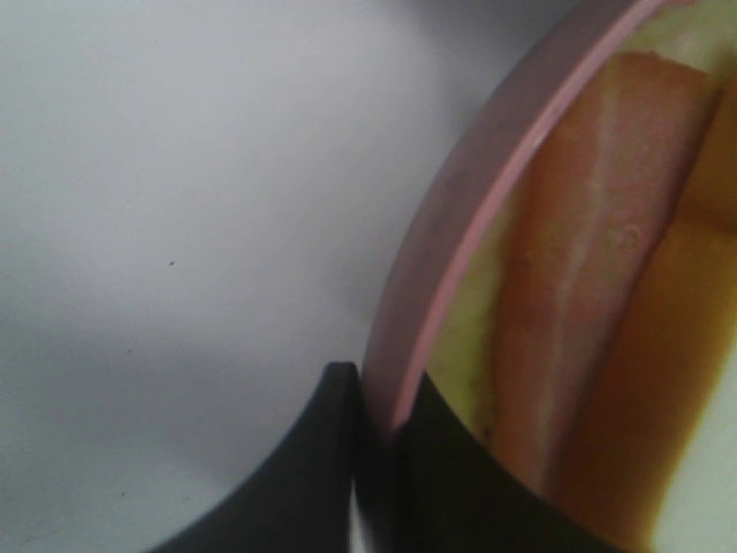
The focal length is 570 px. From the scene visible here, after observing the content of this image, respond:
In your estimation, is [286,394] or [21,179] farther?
[286,394]

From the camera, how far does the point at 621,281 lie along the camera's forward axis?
129mm

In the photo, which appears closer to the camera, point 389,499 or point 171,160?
point 389,499

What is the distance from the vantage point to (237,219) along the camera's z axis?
0.735 feet

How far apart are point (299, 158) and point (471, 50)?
94 millimetres

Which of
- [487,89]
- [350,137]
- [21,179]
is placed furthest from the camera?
[487,89]

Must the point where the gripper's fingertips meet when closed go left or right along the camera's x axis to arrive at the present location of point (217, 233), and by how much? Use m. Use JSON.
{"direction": "left", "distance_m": 0.058}

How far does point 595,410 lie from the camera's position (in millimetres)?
130

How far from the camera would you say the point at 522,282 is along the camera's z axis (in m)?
0.121

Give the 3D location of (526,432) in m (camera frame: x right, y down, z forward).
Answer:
(0.035, 0.040, 0.128)

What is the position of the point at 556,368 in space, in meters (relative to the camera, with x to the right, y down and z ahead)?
(0.041, 0.025, 0.127)

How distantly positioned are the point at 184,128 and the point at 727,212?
16.8cm

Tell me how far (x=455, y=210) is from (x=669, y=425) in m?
0.074

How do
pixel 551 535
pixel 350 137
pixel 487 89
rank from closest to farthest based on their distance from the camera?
pixel 551 535
pixel 350 137
pixel 487 89

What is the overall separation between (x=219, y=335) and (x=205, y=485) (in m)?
0.068

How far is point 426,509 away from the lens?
0.224ft

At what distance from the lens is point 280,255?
9.32 inches

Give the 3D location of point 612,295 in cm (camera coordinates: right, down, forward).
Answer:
(5.4, 0.9, 12.9)

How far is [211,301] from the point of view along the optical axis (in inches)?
8.95

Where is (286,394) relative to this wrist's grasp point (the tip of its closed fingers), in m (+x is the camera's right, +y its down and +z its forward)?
(-0.037, 0.031, 0.135)

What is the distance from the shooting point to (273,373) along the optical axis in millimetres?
249

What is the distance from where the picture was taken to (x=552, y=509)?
0.069 metres

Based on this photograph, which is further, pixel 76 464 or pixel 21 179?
pixel 76 464

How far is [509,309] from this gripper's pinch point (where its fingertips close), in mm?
36

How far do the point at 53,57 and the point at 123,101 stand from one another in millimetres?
23

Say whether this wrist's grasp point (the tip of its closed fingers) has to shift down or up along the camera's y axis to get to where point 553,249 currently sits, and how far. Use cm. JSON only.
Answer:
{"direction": "up", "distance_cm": 3.2}
